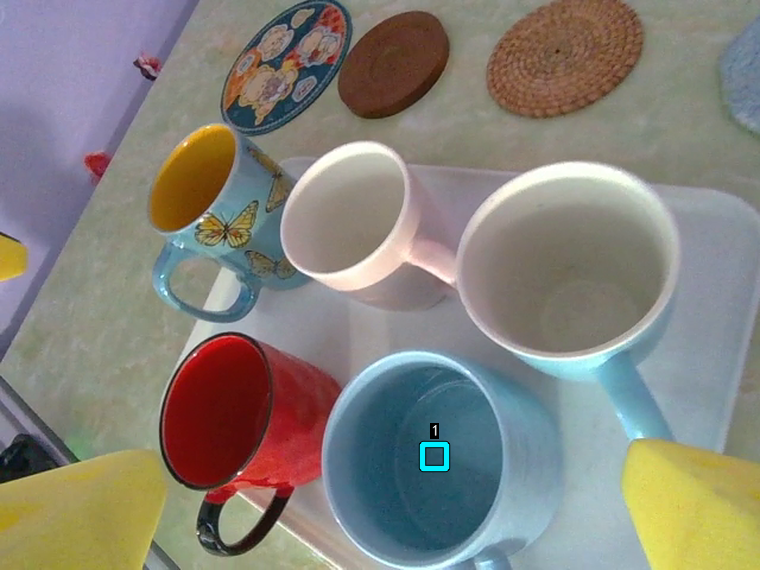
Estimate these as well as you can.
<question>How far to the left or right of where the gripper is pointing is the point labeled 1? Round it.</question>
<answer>I'd say 3 centimetres right.</answer>
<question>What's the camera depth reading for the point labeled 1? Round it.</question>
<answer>About 27 centimetres.</answer>
